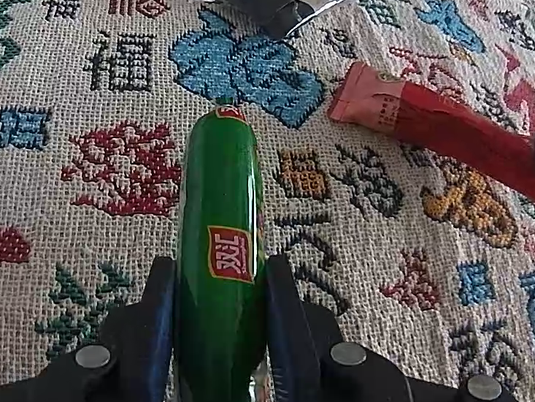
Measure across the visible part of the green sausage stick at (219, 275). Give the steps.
True size ≈ 2.2 cm
Endpoints: (178, 275), (263, 275)
Size in pixels = 263 - 178 = 85 px
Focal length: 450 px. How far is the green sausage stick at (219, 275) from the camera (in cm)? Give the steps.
Distance = focal length × true size / size in pixels = 450 × 2.2 / 85 = 11.6 cm
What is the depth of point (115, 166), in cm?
17.1
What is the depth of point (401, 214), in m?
0.186
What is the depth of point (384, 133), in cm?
20.4
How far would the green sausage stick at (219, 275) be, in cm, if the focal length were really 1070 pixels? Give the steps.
Distance = focal length × true size / size in pixels = 1070 × 2.2 / 85 = 27.7 cm
